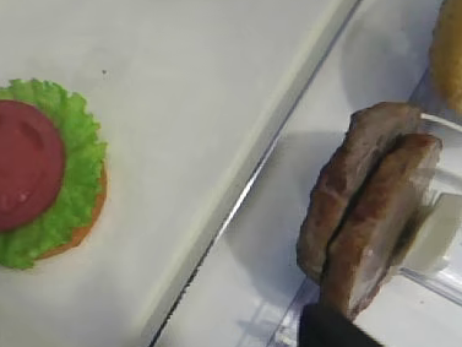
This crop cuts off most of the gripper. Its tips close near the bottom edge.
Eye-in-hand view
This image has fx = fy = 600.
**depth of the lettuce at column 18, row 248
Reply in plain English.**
Looks like 13.9 in.

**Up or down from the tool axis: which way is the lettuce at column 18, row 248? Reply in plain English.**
Shift down.

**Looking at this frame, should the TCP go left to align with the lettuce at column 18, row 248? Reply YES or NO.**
YES.

